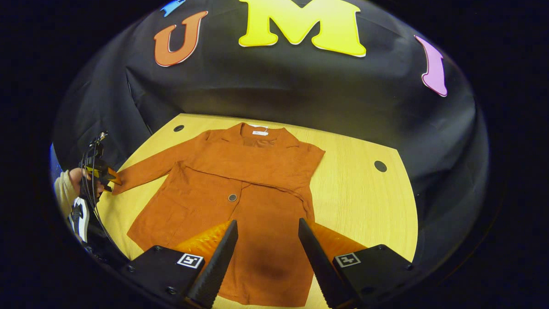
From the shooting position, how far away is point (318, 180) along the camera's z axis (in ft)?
1.289

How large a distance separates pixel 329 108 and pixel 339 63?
0.614ft

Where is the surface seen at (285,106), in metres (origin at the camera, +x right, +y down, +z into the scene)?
(0.040, -0.196, 0.508)

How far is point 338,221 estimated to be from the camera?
297 millimetres

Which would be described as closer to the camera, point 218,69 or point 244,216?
point 244,216

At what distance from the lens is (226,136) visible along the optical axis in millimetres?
511

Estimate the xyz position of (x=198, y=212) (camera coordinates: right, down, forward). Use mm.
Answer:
(-179, 154, 289)

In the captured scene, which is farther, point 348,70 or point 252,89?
point 252,89

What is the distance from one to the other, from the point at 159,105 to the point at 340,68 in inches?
34.04

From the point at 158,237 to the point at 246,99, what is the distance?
1.878 feet

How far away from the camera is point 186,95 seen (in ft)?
1.728

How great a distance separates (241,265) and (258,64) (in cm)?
58.7

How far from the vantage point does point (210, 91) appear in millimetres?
497

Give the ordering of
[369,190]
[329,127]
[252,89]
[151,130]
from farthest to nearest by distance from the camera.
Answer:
[151,130], [329,127], [252,89], [369,190]

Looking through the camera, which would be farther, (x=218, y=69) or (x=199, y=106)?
(x=199, y=106)

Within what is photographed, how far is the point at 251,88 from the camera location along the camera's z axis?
462mm

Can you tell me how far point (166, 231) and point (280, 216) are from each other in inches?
11.22

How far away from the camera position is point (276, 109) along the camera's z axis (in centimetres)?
53.3

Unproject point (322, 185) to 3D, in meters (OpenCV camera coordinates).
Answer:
(0.133, 0.095, 0.379)

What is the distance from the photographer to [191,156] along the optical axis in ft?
1.408

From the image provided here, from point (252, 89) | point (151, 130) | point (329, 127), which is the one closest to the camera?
point (252, 89)

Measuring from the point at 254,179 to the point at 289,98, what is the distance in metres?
0.323

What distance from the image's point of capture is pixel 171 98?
1.815 ft
